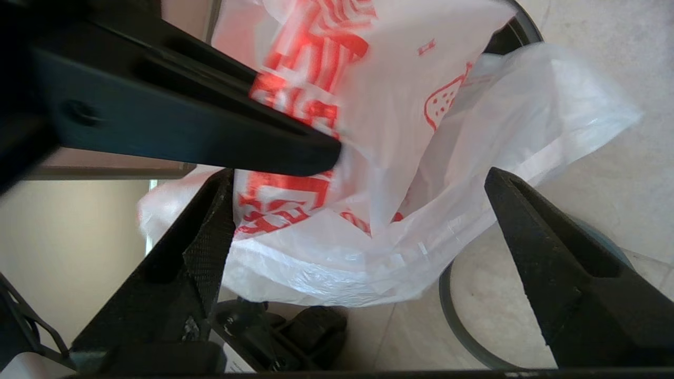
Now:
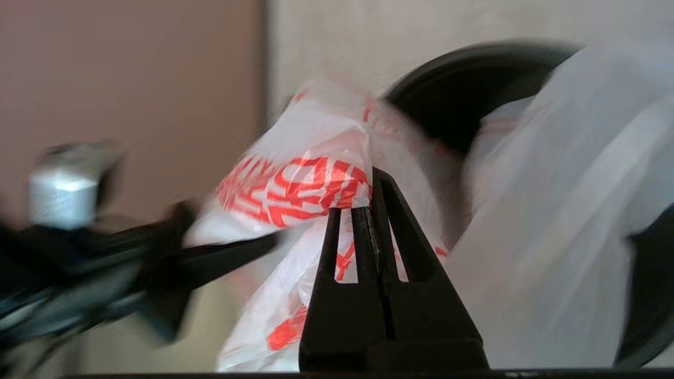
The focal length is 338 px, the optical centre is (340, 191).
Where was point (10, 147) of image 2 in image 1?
out of view
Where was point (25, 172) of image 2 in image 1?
out of view
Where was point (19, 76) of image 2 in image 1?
out of view
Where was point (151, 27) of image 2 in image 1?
out of view
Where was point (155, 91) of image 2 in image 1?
out of view
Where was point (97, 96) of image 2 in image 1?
out of view
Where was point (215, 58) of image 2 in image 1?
out of view
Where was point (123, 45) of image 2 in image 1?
out of view
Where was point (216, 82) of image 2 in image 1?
out of view
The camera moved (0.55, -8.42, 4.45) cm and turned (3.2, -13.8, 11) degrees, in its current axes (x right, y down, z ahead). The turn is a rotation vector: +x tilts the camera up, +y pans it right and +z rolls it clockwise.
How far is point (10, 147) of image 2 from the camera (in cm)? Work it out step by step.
Same point in image 1: out of view, so can't triangulate
Depth ≈ 51.6 cm
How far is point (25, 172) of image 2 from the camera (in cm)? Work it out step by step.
Same point in image 1: out of view, so can't triangulate
Depth ≈ 53.5 cm
